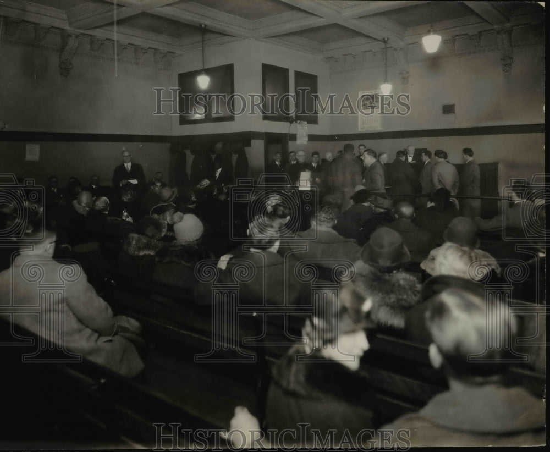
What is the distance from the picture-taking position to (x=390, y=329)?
2627mm

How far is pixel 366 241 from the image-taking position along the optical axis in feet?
16.0

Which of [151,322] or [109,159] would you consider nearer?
[151,322]

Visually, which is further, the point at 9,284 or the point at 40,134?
the point at 40,134

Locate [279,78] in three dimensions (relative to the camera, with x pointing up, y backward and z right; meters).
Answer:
(2.82, -7.96, 0.08)

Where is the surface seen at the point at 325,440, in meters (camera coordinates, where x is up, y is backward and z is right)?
(-1.26, -2.43, 0.30)

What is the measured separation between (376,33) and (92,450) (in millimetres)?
7987

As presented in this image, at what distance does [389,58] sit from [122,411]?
8467 millimetres

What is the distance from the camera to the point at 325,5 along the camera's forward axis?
6.82 metres

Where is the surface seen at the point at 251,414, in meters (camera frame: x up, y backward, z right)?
(-1.32, -2.89, -0.16)

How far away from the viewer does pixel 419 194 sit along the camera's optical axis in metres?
6.91

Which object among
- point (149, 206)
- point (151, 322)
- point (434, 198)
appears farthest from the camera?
point (434, 198)

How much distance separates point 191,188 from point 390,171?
3.89 meters

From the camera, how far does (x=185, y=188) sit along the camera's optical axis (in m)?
7.05

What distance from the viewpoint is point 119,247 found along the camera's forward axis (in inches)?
169

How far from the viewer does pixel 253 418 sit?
2.87m

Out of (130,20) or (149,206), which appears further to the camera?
(130,20)

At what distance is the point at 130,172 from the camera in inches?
325

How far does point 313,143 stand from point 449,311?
6786 millimetres

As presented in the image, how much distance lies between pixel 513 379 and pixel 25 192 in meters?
4.28

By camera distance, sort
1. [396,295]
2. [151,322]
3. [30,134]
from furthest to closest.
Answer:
[30,134], [151,322], [396,295]

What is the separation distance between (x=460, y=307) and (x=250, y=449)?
4.95 feet

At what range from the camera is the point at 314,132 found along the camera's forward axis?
28.0ft
